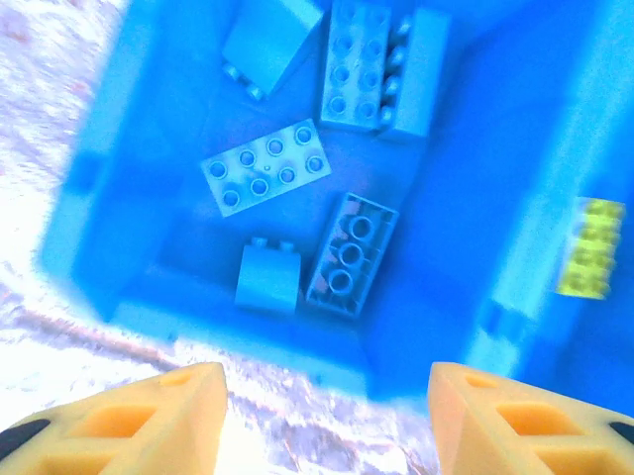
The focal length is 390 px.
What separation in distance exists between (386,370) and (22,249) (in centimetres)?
20.5

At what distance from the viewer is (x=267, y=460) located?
0.248m

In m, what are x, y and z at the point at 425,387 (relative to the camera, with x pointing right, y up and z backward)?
(0.041, -0.059, -0.154)

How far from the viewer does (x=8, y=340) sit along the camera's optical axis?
0.703ft

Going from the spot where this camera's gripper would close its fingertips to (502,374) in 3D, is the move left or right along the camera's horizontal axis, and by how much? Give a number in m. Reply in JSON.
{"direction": "right", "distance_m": 0.065}

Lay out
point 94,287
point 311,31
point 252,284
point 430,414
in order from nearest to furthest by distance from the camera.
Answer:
point 430,414
point 94,287
point 311,31
point 252,284

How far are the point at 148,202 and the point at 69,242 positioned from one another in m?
0.052

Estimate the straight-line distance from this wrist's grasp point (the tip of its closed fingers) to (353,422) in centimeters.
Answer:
18.5

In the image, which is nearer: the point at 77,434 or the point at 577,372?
the point at 77,434

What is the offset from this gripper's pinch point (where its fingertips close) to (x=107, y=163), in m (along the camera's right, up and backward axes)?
(-0.063, 0.057, -0.019)

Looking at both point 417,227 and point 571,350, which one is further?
point 571,350

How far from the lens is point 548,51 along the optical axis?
0.506 feet

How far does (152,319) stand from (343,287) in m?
0.100

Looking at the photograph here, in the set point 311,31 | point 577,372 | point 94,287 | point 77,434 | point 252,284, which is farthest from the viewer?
point 577,372

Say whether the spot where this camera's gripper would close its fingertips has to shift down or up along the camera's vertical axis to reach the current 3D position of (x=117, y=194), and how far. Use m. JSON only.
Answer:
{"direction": "up", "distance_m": 0.049}

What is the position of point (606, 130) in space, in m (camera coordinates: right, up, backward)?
(0.101, 0.038, -0.136)

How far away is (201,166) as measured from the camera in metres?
0.200

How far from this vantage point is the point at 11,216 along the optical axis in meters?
0.207

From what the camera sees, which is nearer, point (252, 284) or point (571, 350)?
point (252, 284)

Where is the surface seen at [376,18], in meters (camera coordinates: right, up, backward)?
(0.030, 0.118, -0.206)

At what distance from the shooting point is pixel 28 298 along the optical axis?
213 millimetres

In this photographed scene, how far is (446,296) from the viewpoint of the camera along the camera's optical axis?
0.162 metres

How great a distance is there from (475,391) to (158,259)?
18.9 cm

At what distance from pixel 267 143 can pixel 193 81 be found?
49 millimetres

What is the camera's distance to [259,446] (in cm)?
24.6

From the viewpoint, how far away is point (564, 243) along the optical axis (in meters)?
0.138

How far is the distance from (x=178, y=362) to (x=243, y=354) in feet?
0.234
